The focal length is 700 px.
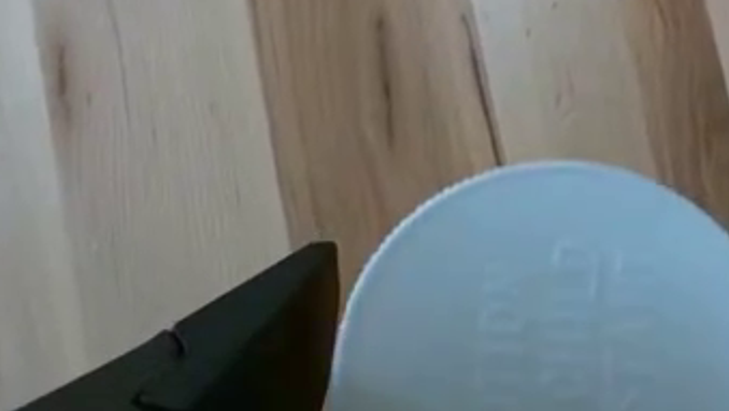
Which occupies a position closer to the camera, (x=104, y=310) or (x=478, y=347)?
(x=478, y=347)

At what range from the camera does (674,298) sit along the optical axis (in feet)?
0.219

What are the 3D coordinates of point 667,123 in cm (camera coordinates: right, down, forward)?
(5.7, -1.5, 12.5)

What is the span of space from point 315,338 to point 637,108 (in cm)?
7.5

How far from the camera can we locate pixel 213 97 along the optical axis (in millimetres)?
141

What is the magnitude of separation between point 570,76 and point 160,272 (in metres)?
0.088

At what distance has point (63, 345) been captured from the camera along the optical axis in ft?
0.478

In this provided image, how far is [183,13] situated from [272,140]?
0.032m

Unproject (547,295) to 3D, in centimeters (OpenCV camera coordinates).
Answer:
(1.9, 0.9, 7.1)

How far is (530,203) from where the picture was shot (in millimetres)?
71

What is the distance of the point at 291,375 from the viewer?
0.085 metres

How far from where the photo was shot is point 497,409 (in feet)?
0.232

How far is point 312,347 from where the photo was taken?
0.304 feet

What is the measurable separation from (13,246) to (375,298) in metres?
0.102

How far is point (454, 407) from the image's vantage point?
0.234 feet

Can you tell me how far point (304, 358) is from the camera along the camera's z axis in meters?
0.090

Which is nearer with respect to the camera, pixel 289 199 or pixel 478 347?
pixel 478 347

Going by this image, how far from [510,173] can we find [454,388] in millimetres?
23

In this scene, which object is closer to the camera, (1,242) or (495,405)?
(495,405)

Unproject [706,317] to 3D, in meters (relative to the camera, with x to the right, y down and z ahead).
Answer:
(0.034, 0.011, 0.066)

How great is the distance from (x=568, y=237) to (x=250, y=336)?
0.035 metres
